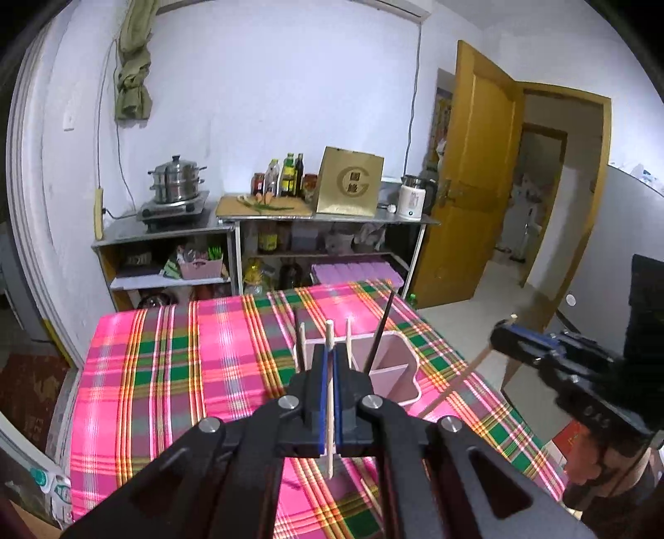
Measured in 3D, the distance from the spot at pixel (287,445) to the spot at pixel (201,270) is 46.8 in.
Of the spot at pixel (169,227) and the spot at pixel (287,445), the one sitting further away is the spot at pixel (169,227).
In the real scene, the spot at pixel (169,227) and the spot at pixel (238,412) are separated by 37.2 in, point to point.
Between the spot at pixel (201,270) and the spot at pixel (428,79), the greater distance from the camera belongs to the spot at pixel (428,79).
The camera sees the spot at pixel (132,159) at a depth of 40.5 in.
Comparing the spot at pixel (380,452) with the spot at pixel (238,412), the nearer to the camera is the spot at pixel (380,452).
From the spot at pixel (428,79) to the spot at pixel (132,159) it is 79.0 in.
